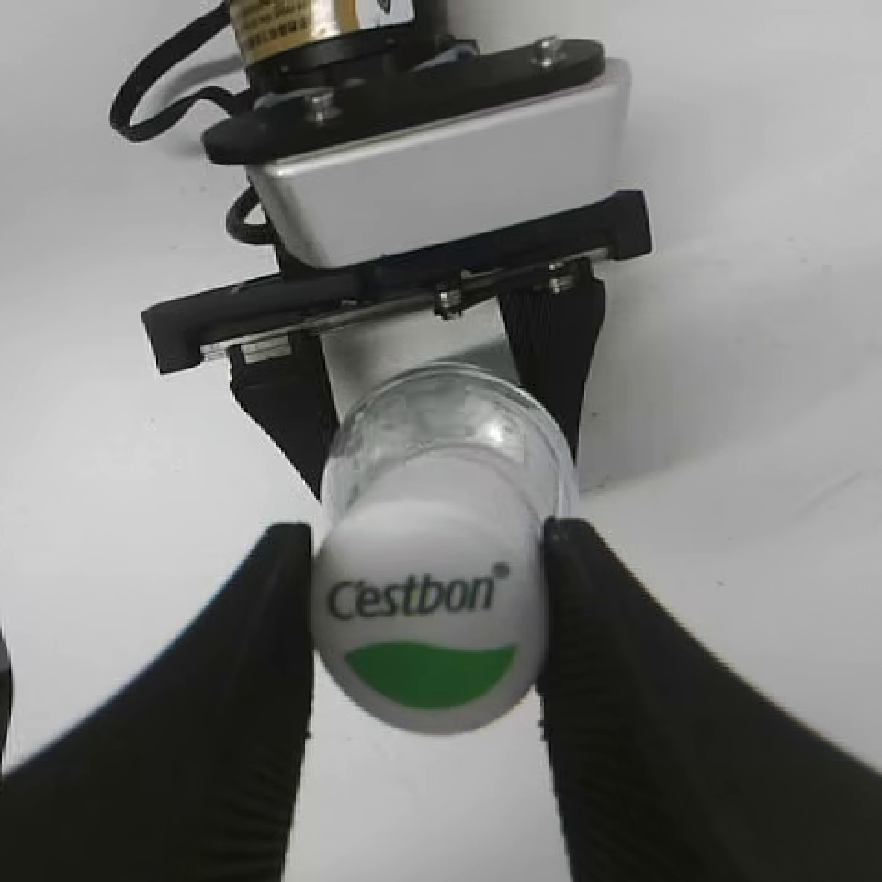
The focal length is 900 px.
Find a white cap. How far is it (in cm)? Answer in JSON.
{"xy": [430, 627], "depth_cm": 10.7}
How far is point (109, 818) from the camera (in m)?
0.06
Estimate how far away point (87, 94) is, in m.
0.31
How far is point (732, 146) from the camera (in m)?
0.29
